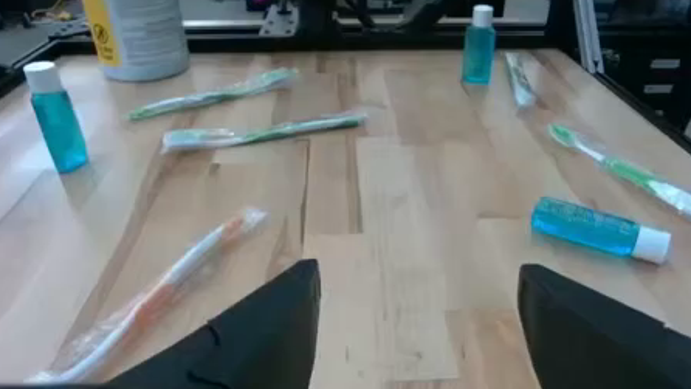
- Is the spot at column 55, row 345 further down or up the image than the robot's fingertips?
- In the image, the spot at column 55, row 345 appears further down.
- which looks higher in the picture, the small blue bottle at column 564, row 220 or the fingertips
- In the picture, the small blue bottle at column 564, row 220 appears higher than the fingertips.
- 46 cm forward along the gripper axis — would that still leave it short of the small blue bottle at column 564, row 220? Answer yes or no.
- No
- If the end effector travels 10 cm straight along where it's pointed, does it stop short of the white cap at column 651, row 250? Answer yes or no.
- Yes
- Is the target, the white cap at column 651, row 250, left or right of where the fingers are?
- Measured against the claw, the white cap at column 651, row 250 lies right.
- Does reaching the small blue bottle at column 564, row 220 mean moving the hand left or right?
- To line up with the small blue bottle at column 564, row 220, the gripper must shift right.
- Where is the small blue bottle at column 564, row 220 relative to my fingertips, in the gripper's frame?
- Measured from the fingertips in the gripper's own frame, the small blue bottle at column 564, row 220 lies 12.2 cm to the right, 8.0 cm down and 22.7 cm forward.
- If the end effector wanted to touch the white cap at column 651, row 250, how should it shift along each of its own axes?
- The TCP reaches the white cap at column 651, row 250 after a tool-frame translation of 17.3 cm to the right, 9.2 cm down and 20.3 cm forward.
